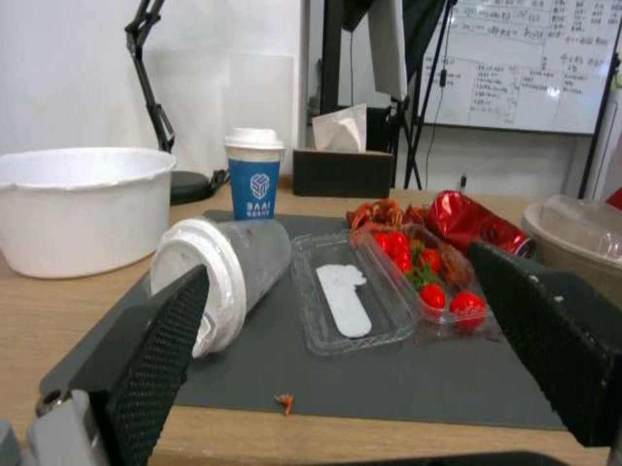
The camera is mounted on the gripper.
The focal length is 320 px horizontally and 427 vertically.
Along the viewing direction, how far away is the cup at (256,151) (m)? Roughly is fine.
0.42 meters
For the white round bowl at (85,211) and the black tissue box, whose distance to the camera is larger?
the black tissue box
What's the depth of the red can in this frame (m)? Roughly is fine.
0.46 meters
